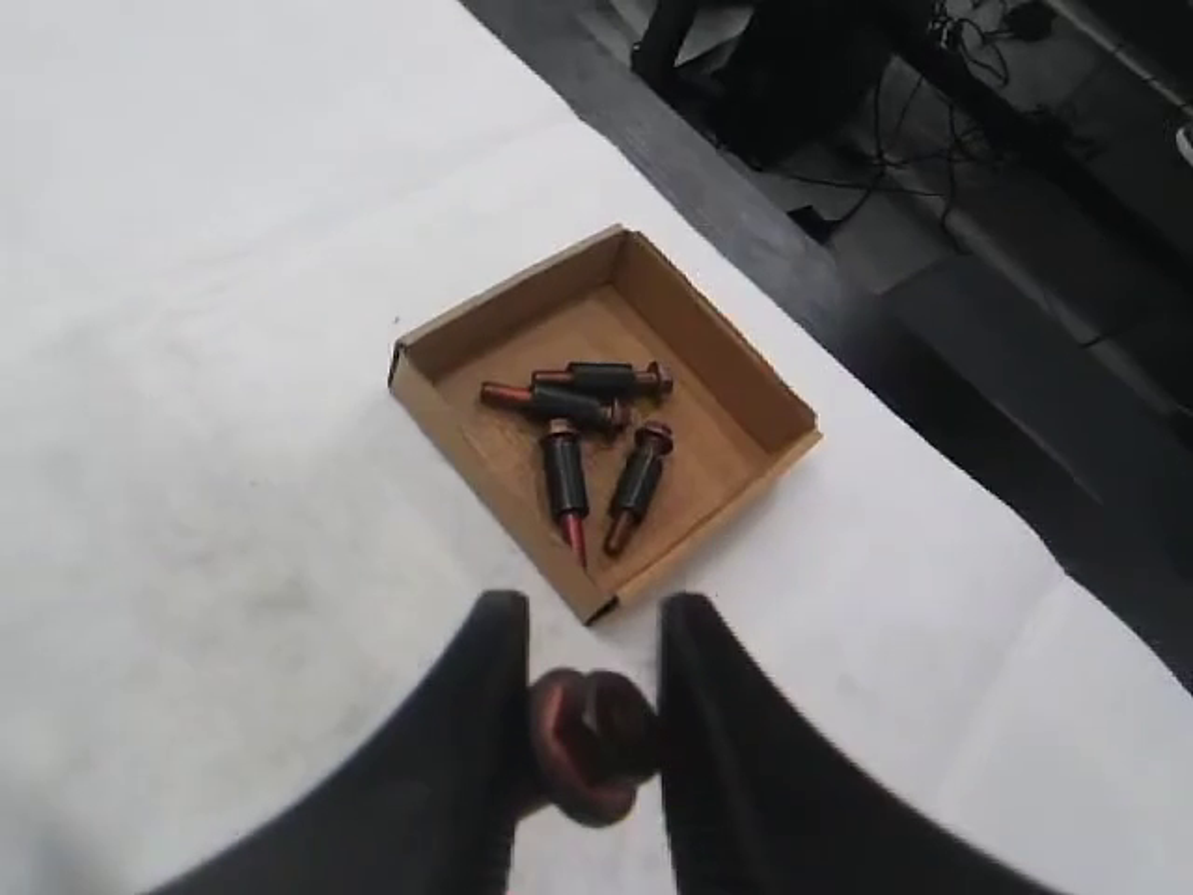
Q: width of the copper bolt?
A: 1.5 cm
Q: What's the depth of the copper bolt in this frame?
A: 10.3 cm
